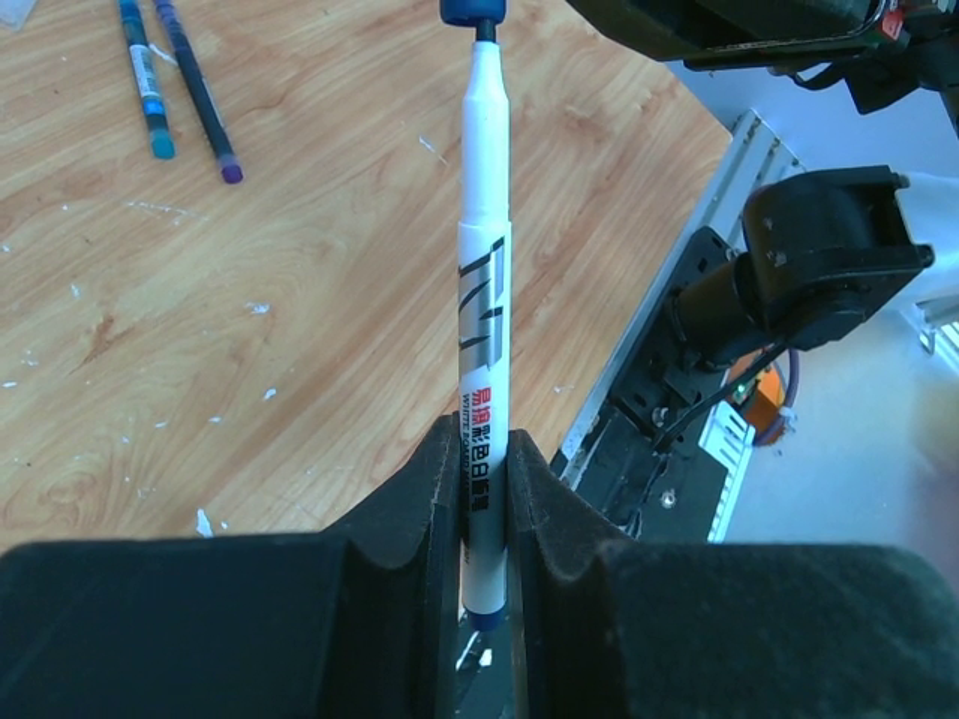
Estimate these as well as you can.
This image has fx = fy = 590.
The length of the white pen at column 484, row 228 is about 12.0 cm.
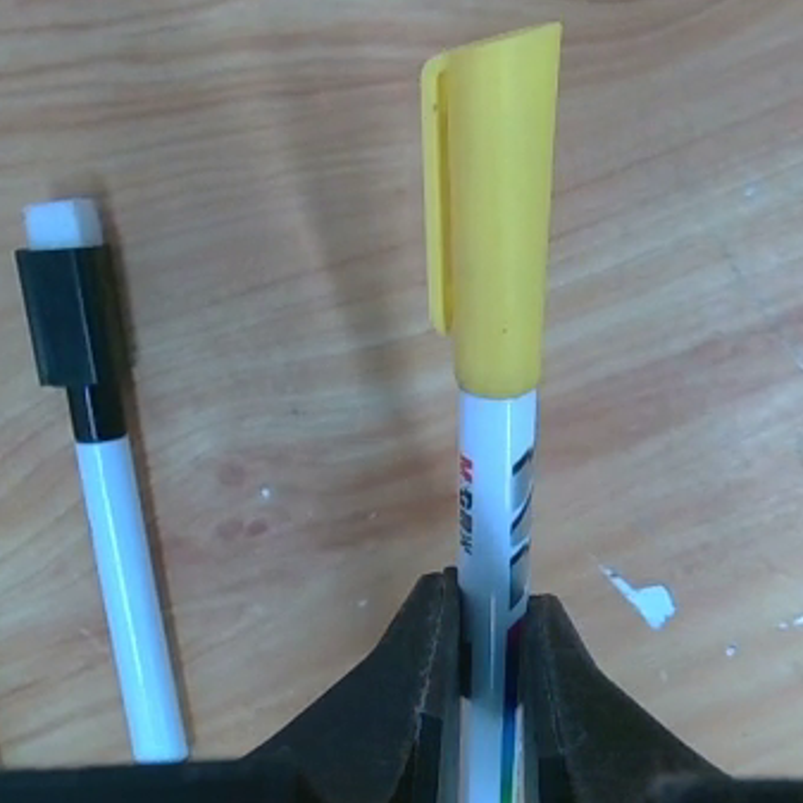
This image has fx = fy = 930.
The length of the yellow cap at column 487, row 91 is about 4.0 cm.
